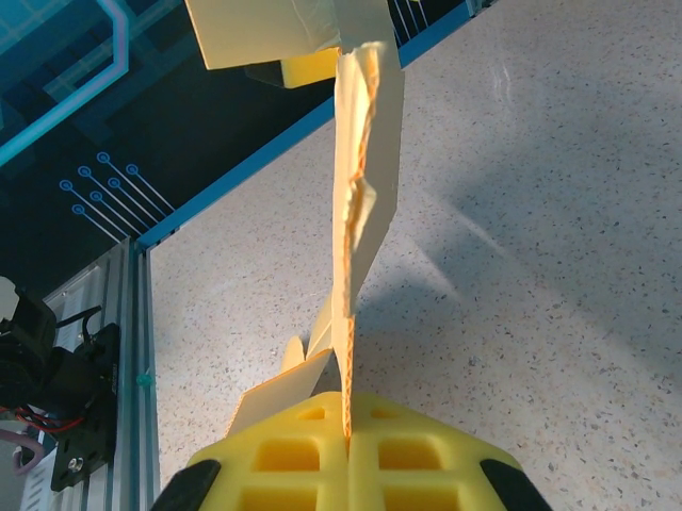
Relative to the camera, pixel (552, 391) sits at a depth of 26.6 centimeters.
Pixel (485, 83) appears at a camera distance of 51.3 centimeters.
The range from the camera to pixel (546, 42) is 50.9 centimeters.
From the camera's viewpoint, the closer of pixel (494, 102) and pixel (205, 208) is pixel (494, 102).
